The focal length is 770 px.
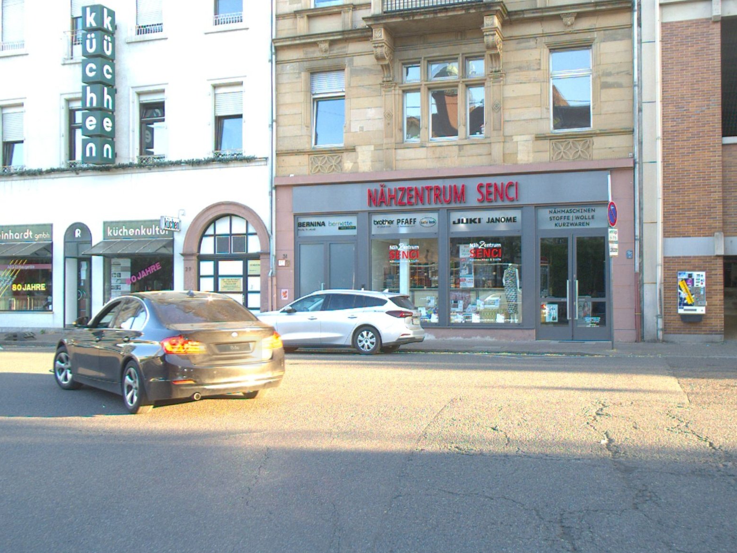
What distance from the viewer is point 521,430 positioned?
7.57 meters

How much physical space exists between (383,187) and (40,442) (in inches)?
606

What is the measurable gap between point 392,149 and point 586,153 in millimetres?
5510

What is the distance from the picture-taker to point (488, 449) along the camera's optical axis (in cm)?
689

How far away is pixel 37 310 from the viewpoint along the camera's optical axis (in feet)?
87.6

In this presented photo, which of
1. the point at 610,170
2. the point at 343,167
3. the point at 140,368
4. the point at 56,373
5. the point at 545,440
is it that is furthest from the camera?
the point at 343,167

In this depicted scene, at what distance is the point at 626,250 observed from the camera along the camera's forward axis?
20.0m

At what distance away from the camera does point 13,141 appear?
27.5 metres

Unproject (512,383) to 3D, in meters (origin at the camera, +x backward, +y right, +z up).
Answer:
(-11.14, 2.11, -1.49)

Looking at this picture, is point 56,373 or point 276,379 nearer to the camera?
point 276,379

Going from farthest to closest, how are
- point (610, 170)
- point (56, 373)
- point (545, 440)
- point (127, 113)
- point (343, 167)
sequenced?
point (127, 113) > point (343, 167) > point (610, 170) > point (56, 373) > point (545, 440)

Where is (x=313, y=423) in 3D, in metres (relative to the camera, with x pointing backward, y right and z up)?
(-8.42, -0.60, -1.52)

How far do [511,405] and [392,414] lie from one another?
1.48m

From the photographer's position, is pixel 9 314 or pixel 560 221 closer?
pixel 560 221

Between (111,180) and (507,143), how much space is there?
1320 cm

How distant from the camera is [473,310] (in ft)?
71.7

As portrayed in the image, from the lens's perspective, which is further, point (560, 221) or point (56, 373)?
point (560, 221)

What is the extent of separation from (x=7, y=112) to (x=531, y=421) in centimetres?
2520

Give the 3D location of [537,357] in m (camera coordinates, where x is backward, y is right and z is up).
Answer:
(-16.62, 3.69, -1.68)

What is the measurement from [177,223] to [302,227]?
13.6 ft

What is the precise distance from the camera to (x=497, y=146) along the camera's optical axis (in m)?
21.2

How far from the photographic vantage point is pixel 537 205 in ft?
68.3

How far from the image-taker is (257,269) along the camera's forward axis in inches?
951
